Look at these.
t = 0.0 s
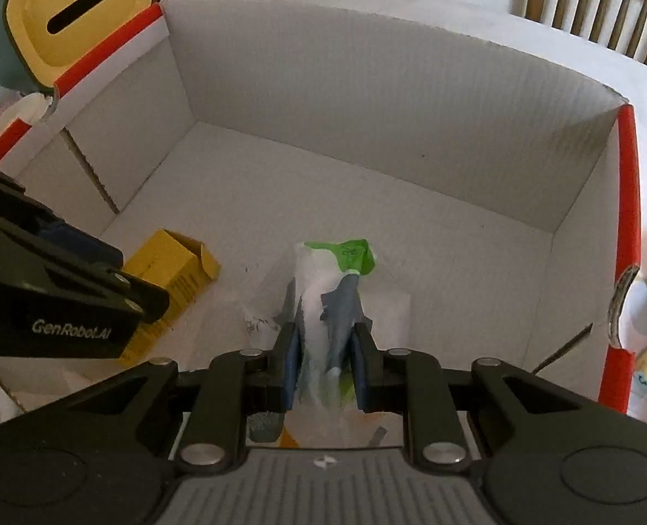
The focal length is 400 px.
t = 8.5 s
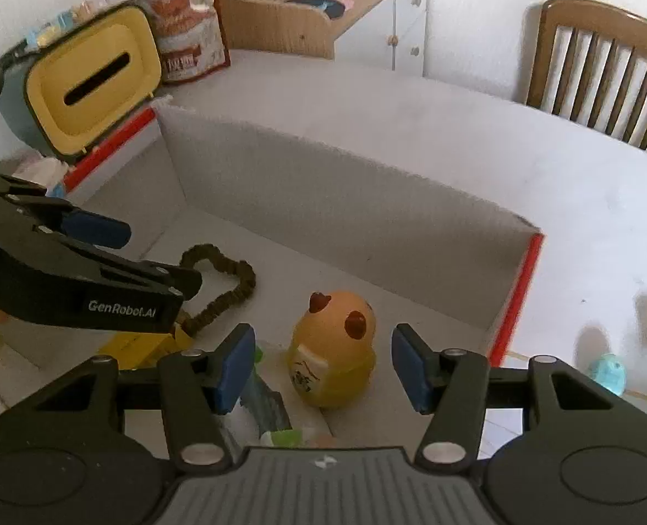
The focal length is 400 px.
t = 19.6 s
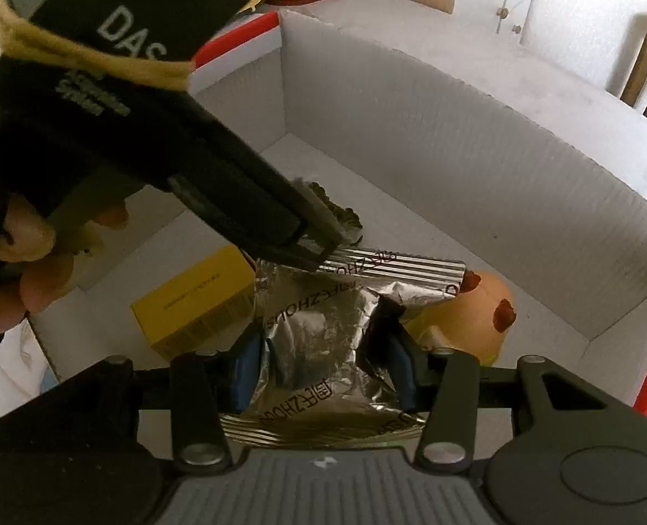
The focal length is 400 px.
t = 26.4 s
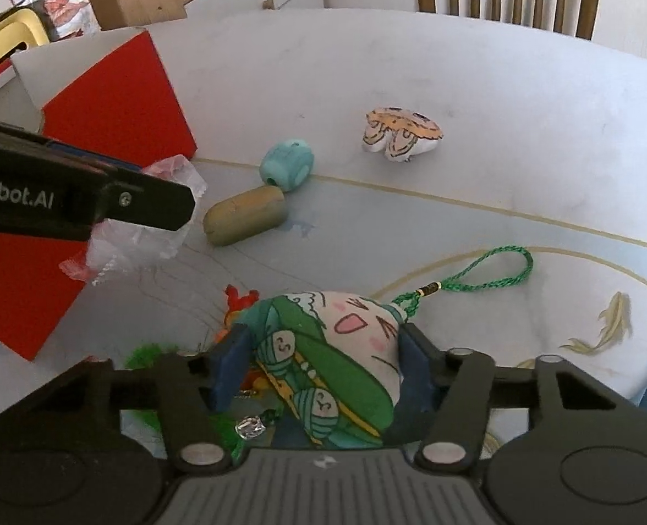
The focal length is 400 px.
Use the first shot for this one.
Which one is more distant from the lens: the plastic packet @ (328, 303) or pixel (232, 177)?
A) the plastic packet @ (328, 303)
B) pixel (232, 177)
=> B) pixel (232, 177)
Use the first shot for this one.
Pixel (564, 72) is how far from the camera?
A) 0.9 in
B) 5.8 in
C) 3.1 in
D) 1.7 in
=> B) 5.8 in
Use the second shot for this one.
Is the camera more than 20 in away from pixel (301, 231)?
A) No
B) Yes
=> A) No
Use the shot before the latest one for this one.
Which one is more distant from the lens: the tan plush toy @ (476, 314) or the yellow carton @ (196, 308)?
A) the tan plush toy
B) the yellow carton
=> B) the yellow carton
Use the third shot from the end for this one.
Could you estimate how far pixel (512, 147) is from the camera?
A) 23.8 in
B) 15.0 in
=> B) 15.0 in
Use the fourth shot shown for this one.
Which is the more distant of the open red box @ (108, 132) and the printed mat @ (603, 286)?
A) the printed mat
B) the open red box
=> B) the open red box
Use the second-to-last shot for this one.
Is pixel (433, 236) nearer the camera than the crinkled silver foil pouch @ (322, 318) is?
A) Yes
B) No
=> B) No
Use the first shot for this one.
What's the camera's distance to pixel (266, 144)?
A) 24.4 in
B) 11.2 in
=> B) 11.2 in
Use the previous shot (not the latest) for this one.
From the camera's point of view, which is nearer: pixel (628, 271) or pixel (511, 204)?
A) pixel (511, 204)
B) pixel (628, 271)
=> B) pixel (628, 271)
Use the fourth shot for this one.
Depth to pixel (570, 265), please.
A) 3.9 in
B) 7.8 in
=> B) 7.8 in
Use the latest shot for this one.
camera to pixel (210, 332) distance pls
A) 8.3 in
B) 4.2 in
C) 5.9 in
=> A) 8.3 in
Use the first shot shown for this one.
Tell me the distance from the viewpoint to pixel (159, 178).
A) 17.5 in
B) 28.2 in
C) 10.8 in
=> C) 10.8 in
